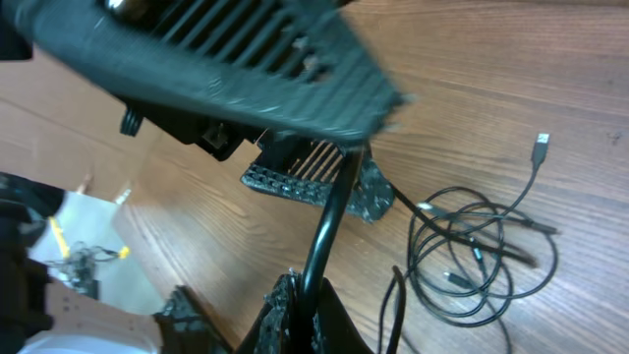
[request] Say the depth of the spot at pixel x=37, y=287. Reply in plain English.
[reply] From the lens, the spot at pixel x=37, y=287 is about 29.6 centimeters away.
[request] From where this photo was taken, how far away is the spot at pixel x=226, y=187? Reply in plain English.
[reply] The photo places the spot at pixel x=226, y=187 at a depth of 71.4 centimeters.
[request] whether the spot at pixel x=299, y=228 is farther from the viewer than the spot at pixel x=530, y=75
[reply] yes
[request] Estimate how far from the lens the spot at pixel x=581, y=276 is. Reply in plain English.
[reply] Relative to the camera, the spot at pixel x=581, y=276 sits at a depth of 35.9 centimeters.
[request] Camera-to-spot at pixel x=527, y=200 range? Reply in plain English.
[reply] Looking through the camera, the spot at pixel x=527, y=200 is about 41.1 centimeters away.
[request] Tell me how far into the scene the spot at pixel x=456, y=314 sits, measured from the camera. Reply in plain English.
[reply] In camera coordinates, the spot at pixel x=456, y=314 has a depth of 40.7 centimeters.
